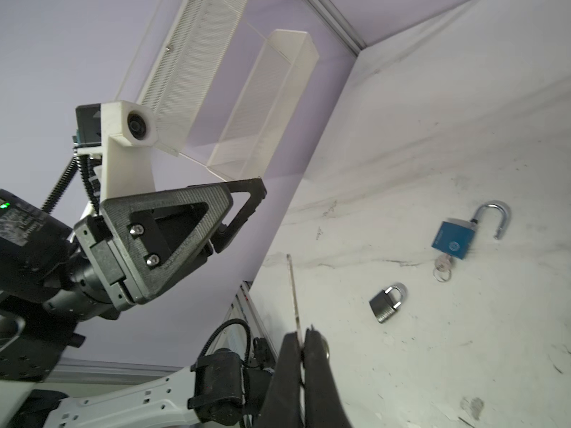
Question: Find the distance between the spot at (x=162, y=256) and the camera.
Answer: 16.6cm

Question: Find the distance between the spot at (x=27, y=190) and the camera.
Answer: 49.2cm

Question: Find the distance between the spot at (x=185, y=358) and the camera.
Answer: 72.5cm

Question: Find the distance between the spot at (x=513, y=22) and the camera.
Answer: 31.5cm

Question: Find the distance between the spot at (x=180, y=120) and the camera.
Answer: 45.3cm

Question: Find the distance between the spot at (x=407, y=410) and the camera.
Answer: 27.0cm

